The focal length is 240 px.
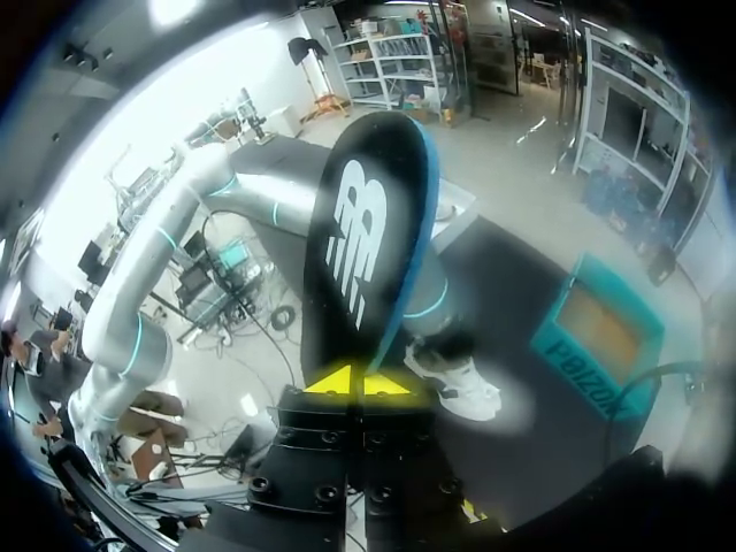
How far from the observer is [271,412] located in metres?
1.051

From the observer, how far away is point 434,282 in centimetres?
29.9

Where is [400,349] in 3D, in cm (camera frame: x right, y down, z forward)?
(10.8, 18.8, 62.5)

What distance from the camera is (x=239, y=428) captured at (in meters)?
1.322

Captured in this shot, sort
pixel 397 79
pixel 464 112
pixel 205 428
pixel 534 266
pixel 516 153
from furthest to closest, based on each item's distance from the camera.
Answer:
pixel 397 79 → pixel 464 112 → pixel 516 153 → pixel 205 428 → pixel 534 266

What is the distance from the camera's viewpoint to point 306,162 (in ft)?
4.575

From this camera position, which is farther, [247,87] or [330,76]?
[330,76]

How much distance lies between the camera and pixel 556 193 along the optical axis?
1714 mm

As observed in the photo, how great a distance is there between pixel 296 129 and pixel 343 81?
1486mm

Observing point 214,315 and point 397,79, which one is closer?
point 214,315

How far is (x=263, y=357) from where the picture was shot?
1.600 metres

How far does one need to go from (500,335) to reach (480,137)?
3.012 metres

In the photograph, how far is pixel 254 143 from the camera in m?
2.113

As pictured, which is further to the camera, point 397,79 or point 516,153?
point 397,79

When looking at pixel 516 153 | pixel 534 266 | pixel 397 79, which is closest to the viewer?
pixel 534 266

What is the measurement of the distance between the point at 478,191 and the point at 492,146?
1005mm

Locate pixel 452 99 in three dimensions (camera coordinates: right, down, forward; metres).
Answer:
(1.276, -2.484, 2.504)

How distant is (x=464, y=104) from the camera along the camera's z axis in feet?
8.600

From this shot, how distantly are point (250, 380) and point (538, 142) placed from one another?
4.145 metres

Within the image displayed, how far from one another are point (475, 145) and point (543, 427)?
3.005m

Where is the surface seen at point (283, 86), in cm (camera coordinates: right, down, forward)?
(-141.9, -354.5, 327.5)

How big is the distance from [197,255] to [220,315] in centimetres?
67.0

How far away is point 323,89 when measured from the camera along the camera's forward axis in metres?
3.749
